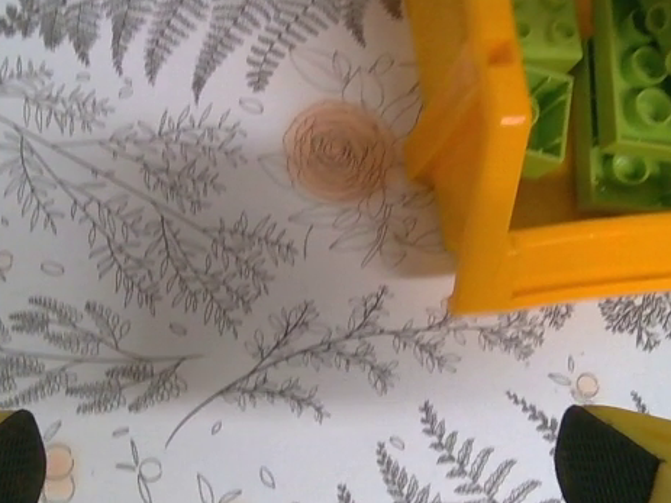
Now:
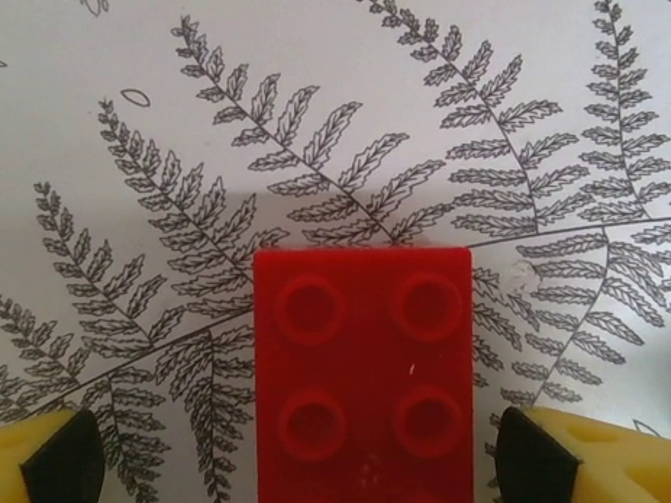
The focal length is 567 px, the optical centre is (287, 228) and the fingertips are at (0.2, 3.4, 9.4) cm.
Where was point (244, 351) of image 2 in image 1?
out of view
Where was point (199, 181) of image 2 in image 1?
[427, 495]
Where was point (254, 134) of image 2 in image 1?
[458, 471]
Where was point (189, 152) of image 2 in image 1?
[423, 476]
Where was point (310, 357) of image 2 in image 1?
out of view
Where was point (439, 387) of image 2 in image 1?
out of view
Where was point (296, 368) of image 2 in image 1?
out of view
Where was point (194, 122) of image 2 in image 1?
[427, 459]
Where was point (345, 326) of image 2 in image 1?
out of view
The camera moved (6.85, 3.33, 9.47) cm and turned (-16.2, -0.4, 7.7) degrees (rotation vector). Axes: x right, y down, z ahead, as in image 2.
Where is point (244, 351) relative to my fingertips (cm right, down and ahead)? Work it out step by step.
Match in image 1: out of view, so can't triangulate
Estimated depth ≈ 9.9 cm
Right of the camera = (x - centre x) · depth / focal length = (244 - 287) · 9.9 / 567 = -0.8 cm
Down from the camera = (y - centre y) · depth / focal length = (351 - 228) · 9.9 / 567 = 2.1 cm
From the fingertips = (right, down, depth) - fingertips = (-0.8, 2.1, 9.9) - (0.2, 3.4, 9.4) = (-1.0, -1.3, 0.5) cm
Between the fingers? maybe
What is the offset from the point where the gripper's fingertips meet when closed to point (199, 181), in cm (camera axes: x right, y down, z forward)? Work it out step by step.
Match in image 1: (427, 495)
Lens distortion: small
With the camera's turn undone = (427, 495) rotated by (16.2, 0.4, -7.7) degrees = (441, 300)
Shift in x = 441 - 199 = 242 px
Pixels from centre = 441 - 287 = 154 px
Depth = (focal length · move right - pixels from centre · move ahead) / shift = (567 · 6.85 - 154 · 9.47) / 242 = (3883.95 - 1458.38) / 242 = 2425.57 / 242 = 10.0 cm
Right of the camera = (x - centre x) · depth / focal length = (199 - 287) · 10.0 / 567 = -1.6 cm
Down from the camera = (y - centre y) · depth / focal length = (181 - 228) · 10.0 / 567 = -0.8 cm
From the fingertips = (right, down, depth) - fingertips = (-1.6, -0.8, 10.0) - (0.2, 3.4, 9.4) = (-1.8, -4.2, 0.6) cm
Between the fingers? no
